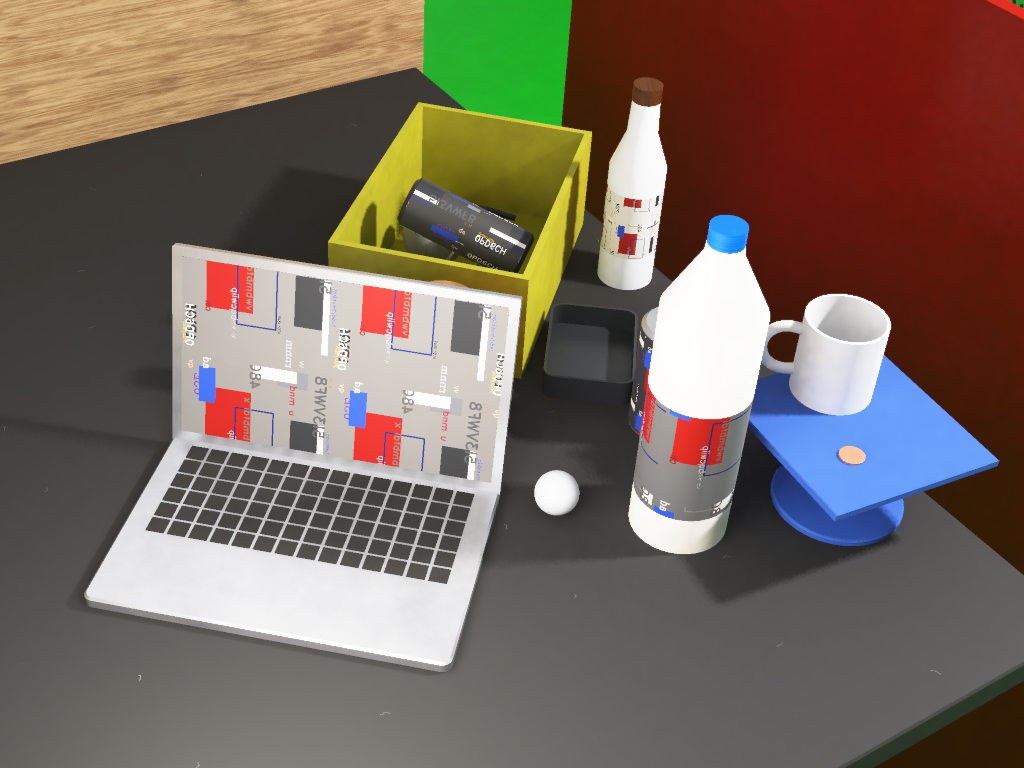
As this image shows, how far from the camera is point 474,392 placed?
1244 mm

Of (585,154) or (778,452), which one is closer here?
(778,452)

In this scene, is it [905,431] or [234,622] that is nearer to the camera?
[234,622]

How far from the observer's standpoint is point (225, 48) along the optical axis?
1.764 m

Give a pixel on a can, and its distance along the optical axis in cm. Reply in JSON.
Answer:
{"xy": [464, 227], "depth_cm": 143.5}

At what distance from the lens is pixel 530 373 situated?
1.435m

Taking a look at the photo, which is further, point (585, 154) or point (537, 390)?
point (585, 154)

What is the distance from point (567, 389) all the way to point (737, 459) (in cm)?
24.2

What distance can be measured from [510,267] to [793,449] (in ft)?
1.209

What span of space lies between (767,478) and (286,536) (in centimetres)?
44.6

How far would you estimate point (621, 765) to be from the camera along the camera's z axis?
107.5cm

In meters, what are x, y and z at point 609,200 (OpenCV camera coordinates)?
(0.102, -0.193, 1.506)

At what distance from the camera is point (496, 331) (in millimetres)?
1217

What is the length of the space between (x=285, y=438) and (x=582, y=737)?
395 mm

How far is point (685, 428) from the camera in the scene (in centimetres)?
116.3

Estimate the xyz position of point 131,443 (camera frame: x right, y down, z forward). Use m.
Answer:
(-0.351, 0.055, 1.322)

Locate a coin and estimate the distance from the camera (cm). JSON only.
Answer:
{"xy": [851, 455], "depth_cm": 122.0}

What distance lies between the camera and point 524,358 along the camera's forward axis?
1.422 meters

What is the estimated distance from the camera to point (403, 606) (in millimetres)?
1170
